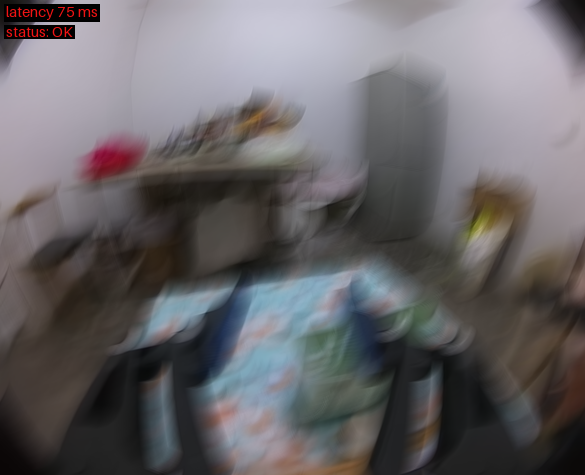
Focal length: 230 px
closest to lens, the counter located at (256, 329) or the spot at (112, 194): The counter located at (256, 329)
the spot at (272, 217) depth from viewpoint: 1856 mm
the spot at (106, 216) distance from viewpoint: 1513 mm
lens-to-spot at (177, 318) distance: 370 mm
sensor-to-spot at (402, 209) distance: 1996 mm
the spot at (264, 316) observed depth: 380 mm
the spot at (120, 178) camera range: 777 mm
